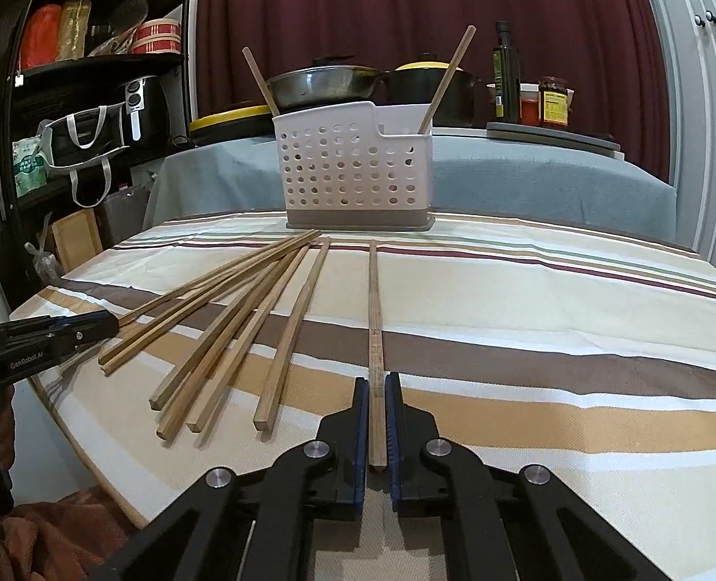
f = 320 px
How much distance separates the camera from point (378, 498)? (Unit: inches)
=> ~3.5 in
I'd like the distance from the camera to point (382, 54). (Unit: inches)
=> ~35.6 in
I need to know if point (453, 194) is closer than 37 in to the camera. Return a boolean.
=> True
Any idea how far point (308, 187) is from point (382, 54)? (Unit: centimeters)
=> ~91.4 cm
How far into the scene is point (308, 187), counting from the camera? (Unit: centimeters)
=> ~36.6 cm
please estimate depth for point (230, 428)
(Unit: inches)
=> ~4.7 in
